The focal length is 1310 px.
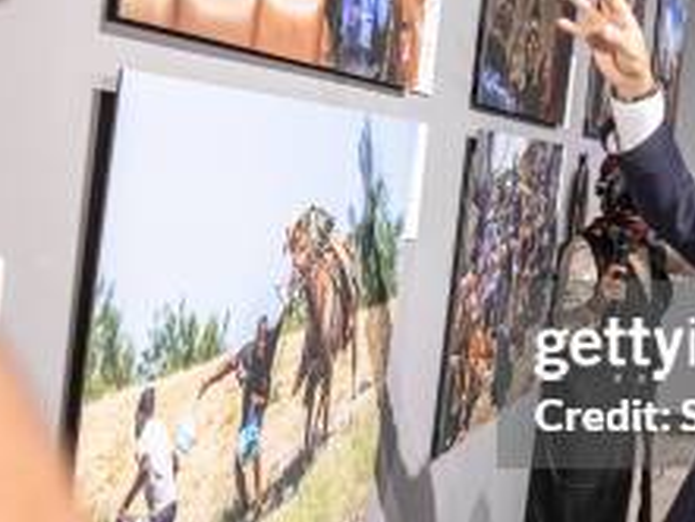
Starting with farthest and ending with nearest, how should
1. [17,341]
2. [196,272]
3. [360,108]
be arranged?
1. [360,108]
2. [196,272]
3. [17,341]

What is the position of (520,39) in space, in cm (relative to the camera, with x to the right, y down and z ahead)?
(45, -57, 335)

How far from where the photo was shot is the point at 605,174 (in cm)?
516

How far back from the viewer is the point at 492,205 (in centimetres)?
337

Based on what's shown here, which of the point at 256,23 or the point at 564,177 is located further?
the point at 564,177

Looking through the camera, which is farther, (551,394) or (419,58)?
(551,394)

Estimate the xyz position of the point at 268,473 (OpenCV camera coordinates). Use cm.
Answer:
(-12, 33, 207)

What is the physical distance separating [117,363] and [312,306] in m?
0.64

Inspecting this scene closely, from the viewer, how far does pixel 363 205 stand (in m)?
2.32

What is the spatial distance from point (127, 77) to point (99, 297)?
0.83 ft

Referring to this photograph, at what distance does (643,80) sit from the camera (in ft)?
8.49

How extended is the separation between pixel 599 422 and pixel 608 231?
0.64m

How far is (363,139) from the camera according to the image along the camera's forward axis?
226cm

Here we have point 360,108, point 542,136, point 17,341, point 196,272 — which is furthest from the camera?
point 542,136

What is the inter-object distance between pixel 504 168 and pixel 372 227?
1.12 meters

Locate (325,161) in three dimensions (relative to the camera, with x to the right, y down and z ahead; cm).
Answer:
(-4, -16, 210)

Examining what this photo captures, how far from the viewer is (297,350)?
83.7 inches

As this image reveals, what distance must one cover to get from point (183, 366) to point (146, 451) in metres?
0.12

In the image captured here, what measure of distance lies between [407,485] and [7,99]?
1.99 meters

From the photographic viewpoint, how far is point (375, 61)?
7.29 feet

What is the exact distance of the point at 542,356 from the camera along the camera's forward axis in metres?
4.40

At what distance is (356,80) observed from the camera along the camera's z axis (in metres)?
2.18

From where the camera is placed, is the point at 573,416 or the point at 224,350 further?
the point at 573,416
